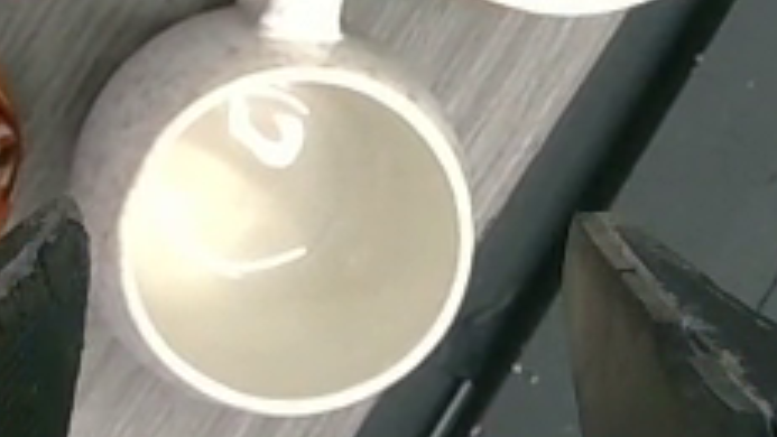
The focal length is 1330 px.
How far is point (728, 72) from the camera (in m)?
0.399
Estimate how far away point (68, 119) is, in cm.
35.5
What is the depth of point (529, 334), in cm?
39.4
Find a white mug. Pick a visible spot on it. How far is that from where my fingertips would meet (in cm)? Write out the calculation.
Where the fingertips would meet: at (336, 226), depth ~ 14.9 cm
White mug: at (270, 189), depth ~ 36.1 cm
Forward = object depth - fingertip depth = 36.1 - 14.9 = 21.2 cm
Right of the fingertips ~ -2.3 cm
Down from the fingertips ~ 1.6 cm
Distance = sqrt(forward**2 + right**2 + down**2) = sqrt(21.2**2 + (-2.3)**2 + 1.6**2) = 21.4 cm
